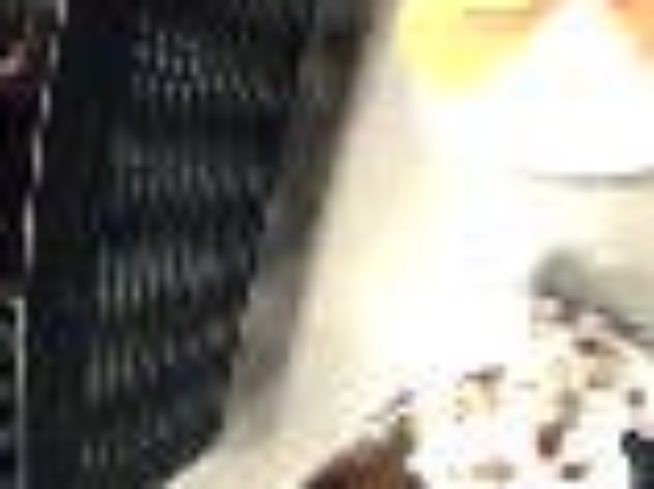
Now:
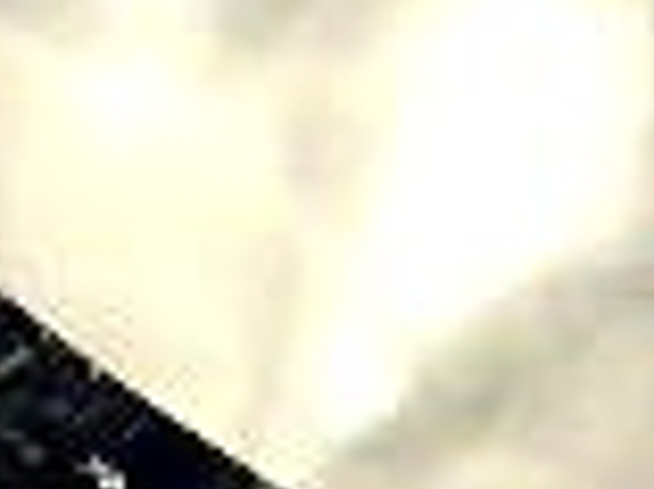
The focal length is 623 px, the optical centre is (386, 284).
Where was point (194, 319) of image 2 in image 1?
out of view
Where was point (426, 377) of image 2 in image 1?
out of view
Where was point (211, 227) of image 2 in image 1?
out of view
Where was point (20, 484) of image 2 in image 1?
out of view
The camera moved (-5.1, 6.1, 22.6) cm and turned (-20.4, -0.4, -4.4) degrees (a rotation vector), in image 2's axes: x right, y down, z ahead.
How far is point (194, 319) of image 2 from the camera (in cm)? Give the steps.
Same point in image 1: out of view, so can't triangulate
Depth ~ 19.0 cm
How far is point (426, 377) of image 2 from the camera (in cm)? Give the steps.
Same point in image 1: out of view, so can't triangulate
Depth ~ 15.6 cm
